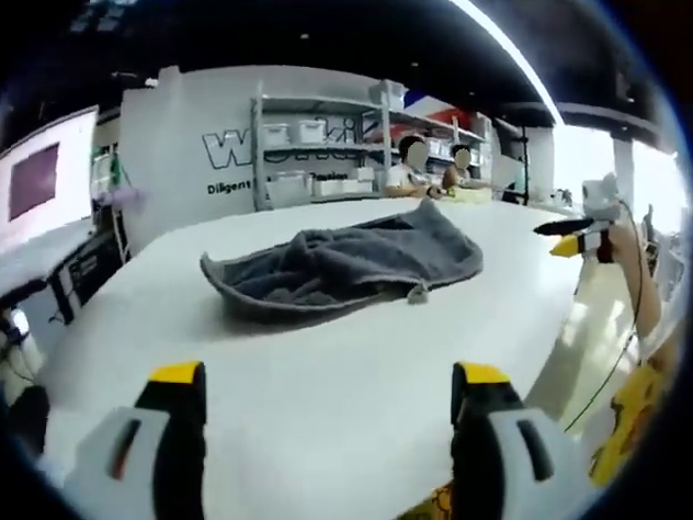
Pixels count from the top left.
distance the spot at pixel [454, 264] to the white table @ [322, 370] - 252 millimetres
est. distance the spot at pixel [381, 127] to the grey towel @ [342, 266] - 3392 millimetres
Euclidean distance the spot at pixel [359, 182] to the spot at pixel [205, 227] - 2028 millimetres
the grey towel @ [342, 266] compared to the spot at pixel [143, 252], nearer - The grey towel @ [342, 266]
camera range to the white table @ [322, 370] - 170 millimetres
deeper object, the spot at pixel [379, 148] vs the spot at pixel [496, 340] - The spot at pixel [379, 148]
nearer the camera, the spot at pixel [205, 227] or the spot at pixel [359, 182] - The spot at pixel [205, 227]
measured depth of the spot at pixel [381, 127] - 2983 millimetres
